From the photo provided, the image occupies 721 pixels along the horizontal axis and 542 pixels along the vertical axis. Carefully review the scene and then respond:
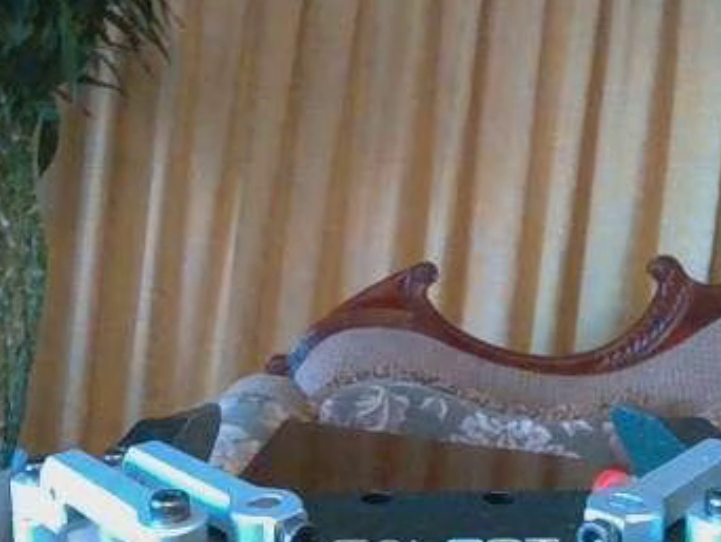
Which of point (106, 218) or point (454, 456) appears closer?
point (454, 456)

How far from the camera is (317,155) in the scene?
8.189 ft

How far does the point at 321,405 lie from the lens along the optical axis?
5.666 feet

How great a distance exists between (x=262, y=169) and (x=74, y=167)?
1.923 feet

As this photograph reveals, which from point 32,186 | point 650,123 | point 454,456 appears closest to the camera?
point 454,456

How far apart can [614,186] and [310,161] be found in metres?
0.902

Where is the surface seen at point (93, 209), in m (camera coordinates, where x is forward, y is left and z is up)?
(2.556, 0.817, 0.190)

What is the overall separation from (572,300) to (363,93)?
2.870 feet

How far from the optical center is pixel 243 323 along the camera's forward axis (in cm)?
256.4

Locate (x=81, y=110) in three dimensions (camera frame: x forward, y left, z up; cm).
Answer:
(252.6, 85.2, 49.1)

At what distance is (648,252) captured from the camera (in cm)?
241.3

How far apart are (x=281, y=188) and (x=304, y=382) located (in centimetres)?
78.8

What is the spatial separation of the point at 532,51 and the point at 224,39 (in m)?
0.926

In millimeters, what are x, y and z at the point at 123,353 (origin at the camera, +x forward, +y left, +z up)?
(2582, 727, -250)

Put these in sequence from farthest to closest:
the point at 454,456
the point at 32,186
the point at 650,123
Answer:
the point at 650,123, the point at 32,186, the point at 454,456

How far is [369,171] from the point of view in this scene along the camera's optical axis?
248.2 cm

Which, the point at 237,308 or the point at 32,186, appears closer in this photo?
the point at 32,186

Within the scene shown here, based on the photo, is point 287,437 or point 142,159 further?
point 142,159

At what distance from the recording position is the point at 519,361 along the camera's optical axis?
193.1 cm

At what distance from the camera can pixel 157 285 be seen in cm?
254.3

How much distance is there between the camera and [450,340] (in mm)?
1950

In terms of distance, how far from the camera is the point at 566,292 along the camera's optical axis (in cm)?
246.1

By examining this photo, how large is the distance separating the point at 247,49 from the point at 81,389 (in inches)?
45.62
